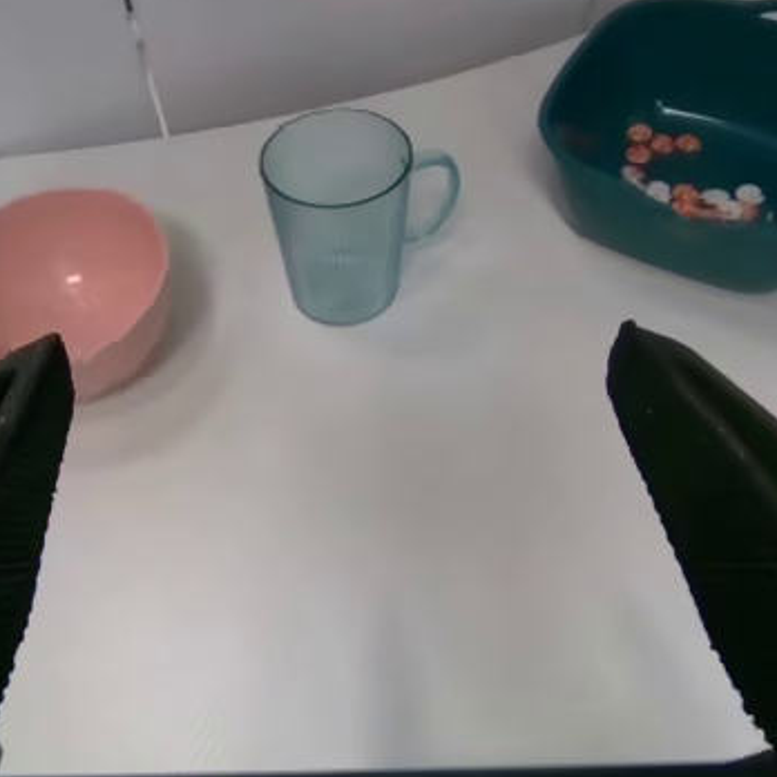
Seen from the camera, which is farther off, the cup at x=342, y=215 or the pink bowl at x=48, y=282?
the pink bowl
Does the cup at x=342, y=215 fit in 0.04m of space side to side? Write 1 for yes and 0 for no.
0
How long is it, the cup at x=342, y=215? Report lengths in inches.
4.9in
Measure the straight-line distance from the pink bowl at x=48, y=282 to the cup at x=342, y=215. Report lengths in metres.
0.223m
